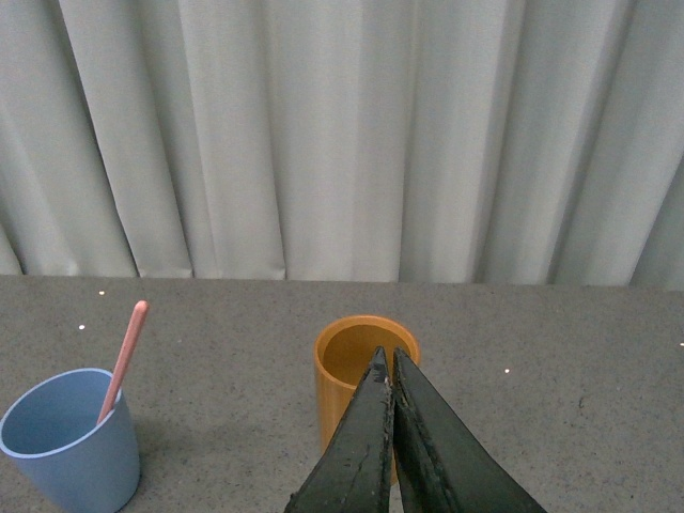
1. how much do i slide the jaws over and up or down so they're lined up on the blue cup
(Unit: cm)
left by 19.2 centimeters and down by 19.8 centimeters
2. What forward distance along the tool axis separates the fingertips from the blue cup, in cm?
approximately 10.9 centimeters
